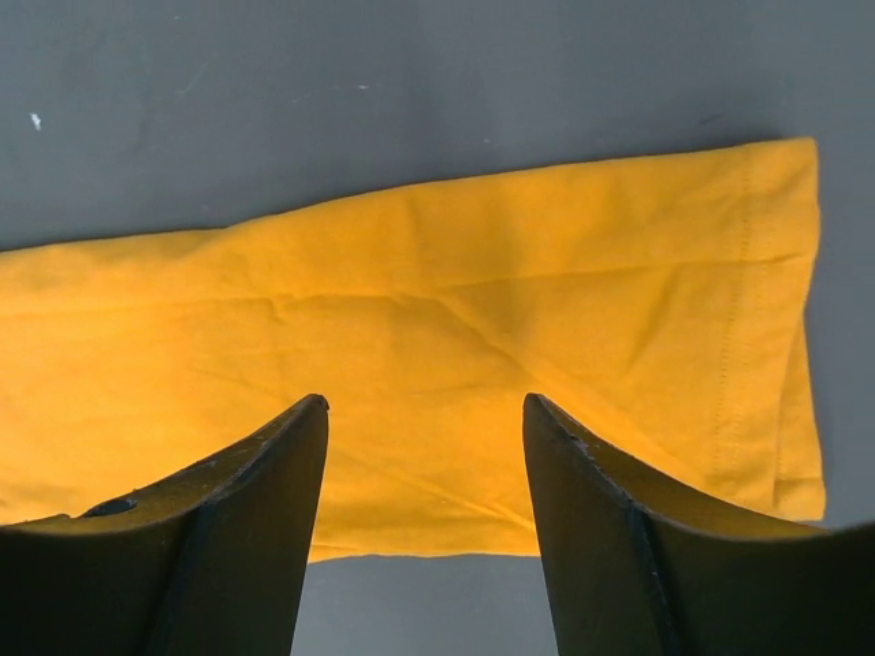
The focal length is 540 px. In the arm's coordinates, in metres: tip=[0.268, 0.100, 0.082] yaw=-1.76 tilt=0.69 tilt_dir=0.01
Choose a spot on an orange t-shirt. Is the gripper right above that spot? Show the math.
Orange t-shirt: pixel (477, 301)
Going straight down, the gripper lands at: (451, 352)
Gap right in the picture ≈ 0.009 m
Gap up in the picture ≈ 0.021 m
Picture right, in the arm's axes = (cos(yaw), sin(yaw)) = (cos(-1.76), sin(-1.76)) = (-0.188, -0.982)
Picture up, in the arm's axes = (-sin(yaw), cos(yaw)) = (0.982, -0.188)
Move = gap right * picture right + gap up * picture up = 0.009 * (-0.188, -0.982) + 0.021 * (0.982, -0.188) = (0.019, -0.013) m
Goal = tip + move = (0.268, 0.100) + (0.019, -0.013) = (0.287, 0.087) m
Distance to move = sqrt(0.019^2 + (-0.013)^2) = 0.023 m
Lined up (within 0.02 m)? 0.023 >= 0.02, so no
